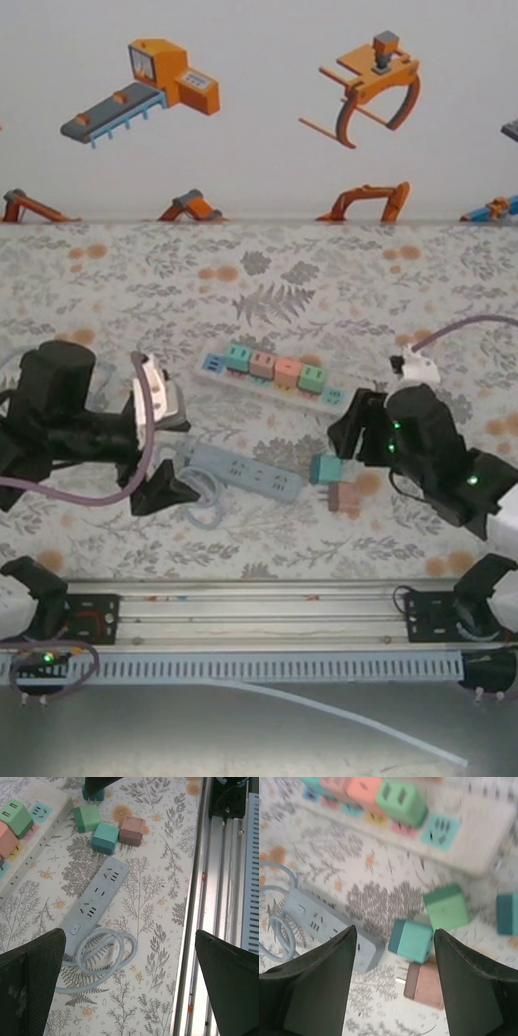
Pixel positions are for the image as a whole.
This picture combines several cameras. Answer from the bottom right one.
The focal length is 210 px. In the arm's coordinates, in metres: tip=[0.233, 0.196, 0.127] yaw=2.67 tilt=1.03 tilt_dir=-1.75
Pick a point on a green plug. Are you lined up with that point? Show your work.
Green plug: at (402, 801)
Going straight down, the gripper lands at: (431, 930)
Offset right in the image ≈ -0.011 m
Offset up in the image ≈ 0.121 m
Image right, in the arm's axes = (cos(yaw), sin(yaw)) = (cos(2.67), sin(2.67)) = (-0.891, 0.454)
Image up, in the arm's axes = (-sin(yaw), cos(yaw)) = (-0.454, -0.891)
Move = offset right * image right + offset up * image up = -0.011 * (-0.891, 0.454) + 0.121 * (-0.454, -0.891) = (-0.045, -0.113) m
Goal = tip + move = (0.233, 0.196) + (-0.045, -0.113) = (0.188, 0.083) m
Length of the move = sqrt((-0.045)^2 + (-0.113)^2) = 0.122 m
Lined up (within 0.02 m)? 0.122 >= 0.02, so no
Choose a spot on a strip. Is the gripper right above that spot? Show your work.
Strip: at (472, 836)
Going straight down, the gripper lands at: (431, 930)
Offset right in the image ≈ 0.046 m
Offset up in the image ≈ 0.095 m
Image right, in the arm's axes = (cos(yaw), sin(yaw)) = (cos(2.67), sin(2.67)) = (-0.891, 0.454)
Image up, in the arm's axes = (-sin(yaw), cos(yaw)) = (-0.454, -0.891)
Move = offset right * image right + offset up * image up = 0.046 * (-0.891, 0.454) + 0.095 * (-0.454, -0.891) = (-0.084, -0.064) m
Goal = tip + move = (0.233, 0.196) + (-0.084, -0.064) = (0.149, 0.132) m
Length of the move = sqrt((-0.084)^2 + (-0.064)^2) = 0.106 m
Lined up (within 0.02 m)? 0.106 >= 0.02, so no
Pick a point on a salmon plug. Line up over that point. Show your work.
Salmon plug: at (364, 787)
Going straight down, the gripper lands at: (431, 930)
Offset right in the image ≈ -0.056 m
Offset up in the image ≈ 0.149 m
Image right, in the arm's axes = (cos(yaw), sin(yaw)) = (cos(2.67), sin(2.67)) = (-0.891, 0.454)
Image up, in the arm's axes = (-sin(yaw), cos(yaw)) = (-0.454, -0.891)
Move = offset right * image right + offset up * image up = -0.056 * (-0.891, 0.454) + 0.149 * (-0.454, -0.891) = (-0.018, -0.158) m
Goal = tip + move = (0.233, 0.196) + (-0.018, -0.158) = (0.215, 0.038) m
Length of the move = sqrt((-0.018)^2 + (-0.158)^2) = 0.159 m
Already lined up (within 0.02 m)? 0.159 >= 0.02, so no
